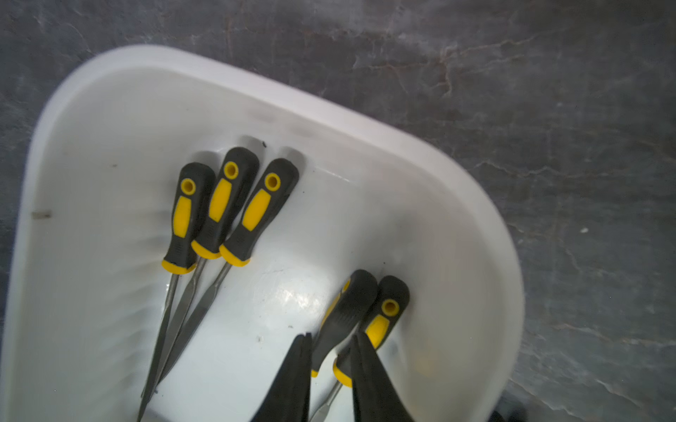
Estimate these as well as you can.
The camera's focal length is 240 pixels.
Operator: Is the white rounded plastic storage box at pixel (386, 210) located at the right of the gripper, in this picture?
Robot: yep
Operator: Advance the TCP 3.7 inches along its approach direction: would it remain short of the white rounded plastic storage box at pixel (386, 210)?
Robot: nope
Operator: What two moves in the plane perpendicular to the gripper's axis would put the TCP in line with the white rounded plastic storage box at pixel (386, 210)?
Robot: The gripper should go 27 millimetres right and 33 millimetres up.
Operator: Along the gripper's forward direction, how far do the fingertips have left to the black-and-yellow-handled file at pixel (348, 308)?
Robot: Around 22 millimetres to go.
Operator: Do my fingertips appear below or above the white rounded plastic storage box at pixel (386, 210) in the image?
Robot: In the image, the fingertips are below the white rounded plastic storage box at pixel (386, 210).
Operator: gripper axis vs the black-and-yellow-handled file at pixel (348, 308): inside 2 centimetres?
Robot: yep
